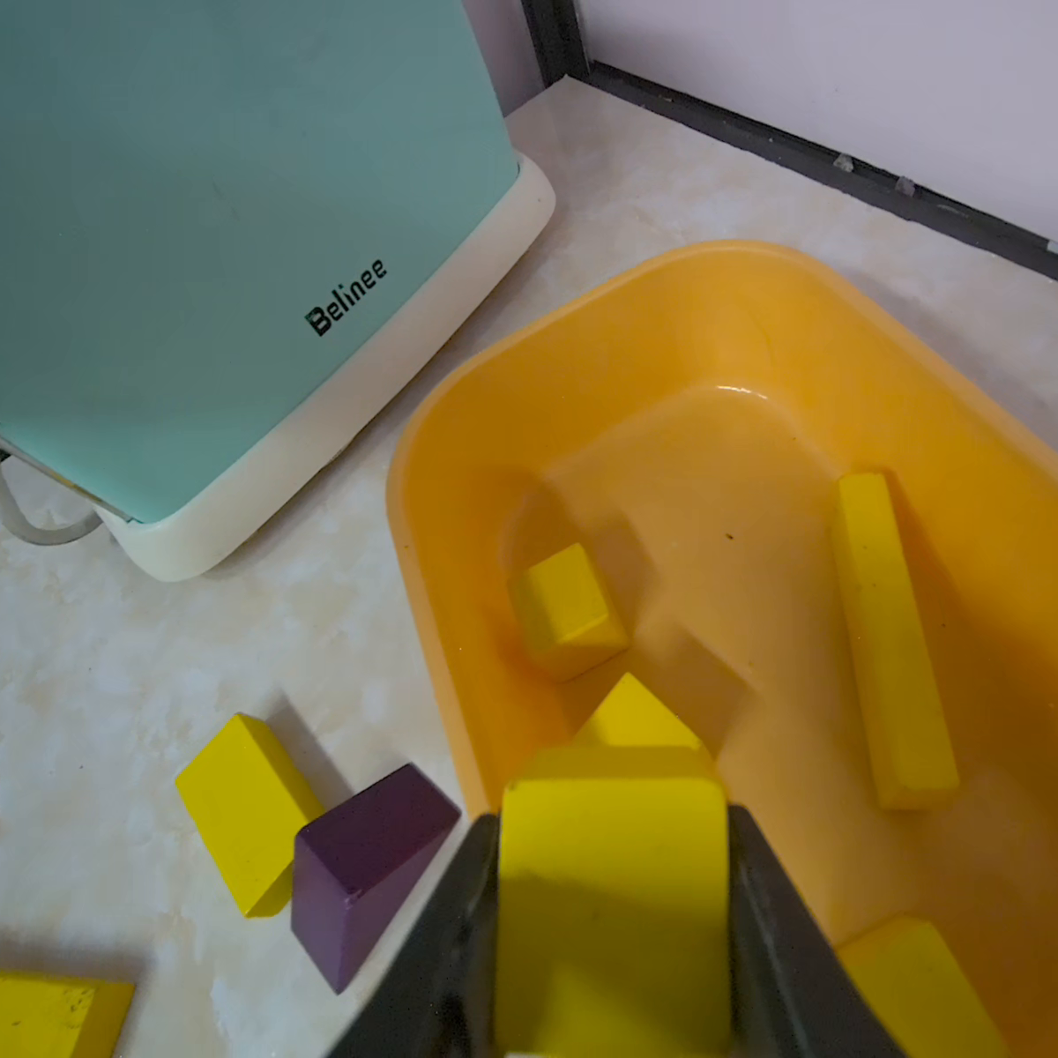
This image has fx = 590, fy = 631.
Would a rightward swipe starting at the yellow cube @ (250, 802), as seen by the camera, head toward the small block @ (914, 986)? yes
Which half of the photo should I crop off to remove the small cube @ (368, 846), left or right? left
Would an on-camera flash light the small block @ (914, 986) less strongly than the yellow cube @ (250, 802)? no
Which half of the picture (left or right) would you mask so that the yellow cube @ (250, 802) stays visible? right
